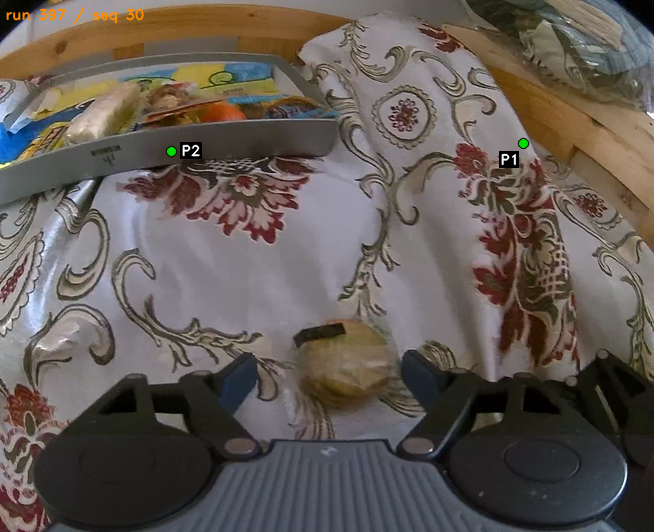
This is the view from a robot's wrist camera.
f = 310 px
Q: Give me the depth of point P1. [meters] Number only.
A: 0.19
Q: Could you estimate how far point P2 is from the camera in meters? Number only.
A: 0.18
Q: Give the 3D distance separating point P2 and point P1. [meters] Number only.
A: 0.27
